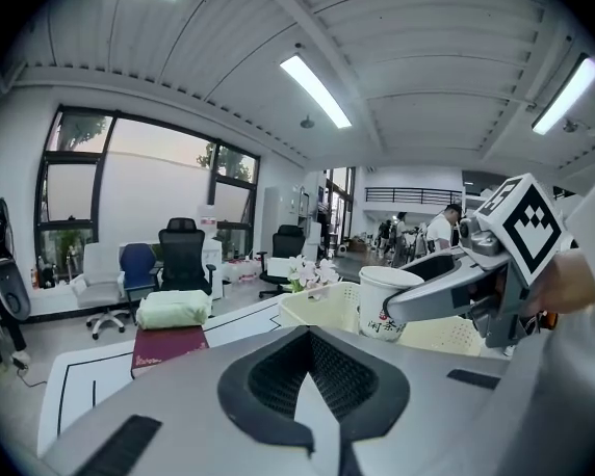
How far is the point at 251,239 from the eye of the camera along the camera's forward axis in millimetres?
3236

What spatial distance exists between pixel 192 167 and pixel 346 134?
2664mm

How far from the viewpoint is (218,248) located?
6.664 ft

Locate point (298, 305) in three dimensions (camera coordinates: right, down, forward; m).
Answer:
(0.000, 0.147, 0.326)

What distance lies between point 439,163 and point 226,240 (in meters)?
4.320

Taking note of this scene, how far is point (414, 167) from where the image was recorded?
3.692 m

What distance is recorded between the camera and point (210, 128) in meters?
2.097

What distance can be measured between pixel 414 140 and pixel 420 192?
207.8cm

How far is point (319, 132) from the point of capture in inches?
102.21

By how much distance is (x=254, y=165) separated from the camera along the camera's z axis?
313.0cm

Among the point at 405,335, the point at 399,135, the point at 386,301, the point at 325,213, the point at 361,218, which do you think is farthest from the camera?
the point at 361,218

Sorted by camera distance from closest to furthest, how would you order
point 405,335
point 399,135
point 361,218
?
point 405,335 → point 399,135 → point 361,218

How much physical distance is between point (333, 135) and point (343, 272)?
284.7 cm

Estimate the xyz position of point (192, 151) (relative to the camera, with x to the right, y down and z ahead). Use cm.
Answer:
(-168.2, -141.9, 215.3)

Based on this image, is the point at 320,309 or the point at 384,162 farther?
the point at 384,162

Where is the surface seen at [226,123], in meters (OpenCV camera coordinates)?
(-1.125, -1.820, 2.109)

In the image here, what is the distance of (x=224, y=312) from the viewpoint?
1741 millimetres

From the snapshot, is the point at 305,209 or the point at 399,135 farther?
the point at 305,209

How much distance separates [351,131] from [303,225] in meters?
2.043

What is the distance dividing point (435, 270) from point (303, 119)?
2.896 m

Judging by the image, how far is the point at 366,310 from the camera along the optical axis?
0.485ft

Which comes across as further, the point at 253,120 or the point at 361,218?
the point at 361,218

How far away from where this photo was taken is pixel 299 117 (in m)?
2.243
